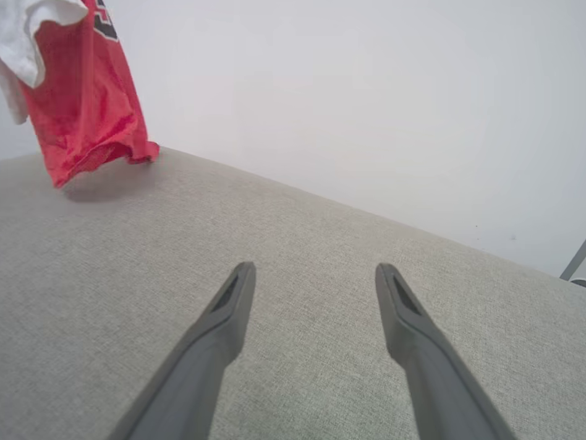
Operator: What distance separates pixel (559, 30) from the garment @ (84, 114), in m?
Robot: It comes to 0.603 m.
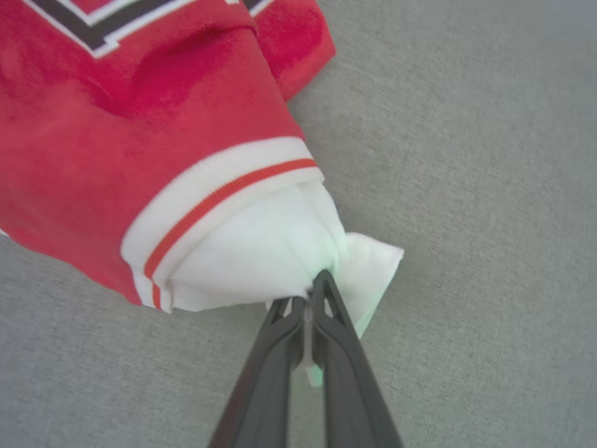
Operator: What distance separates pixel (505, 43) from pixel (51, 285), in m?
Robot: It comes to 0.351 m.
